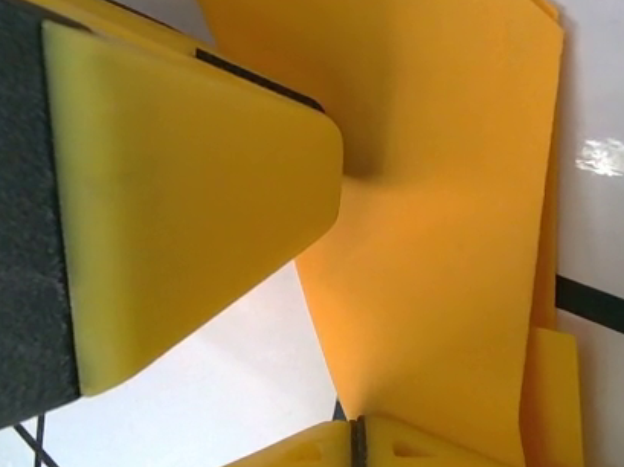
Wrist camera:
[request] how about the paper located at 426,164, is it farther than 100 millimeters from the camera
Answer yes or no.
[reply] no
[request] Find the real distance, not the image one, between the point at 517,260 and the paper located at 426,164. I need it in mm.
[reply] 18 millimeters
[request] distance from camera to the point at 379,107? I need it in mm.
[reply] The depth is 86 millimeters.
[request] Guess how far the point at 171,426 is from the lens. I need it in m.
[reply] 0.133 meters, roughly.
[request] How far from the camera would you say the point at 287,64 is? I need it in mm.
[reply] I'd say 98 millimeters.
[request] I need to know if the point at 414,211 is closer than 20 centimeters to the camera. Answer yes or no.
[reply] yes
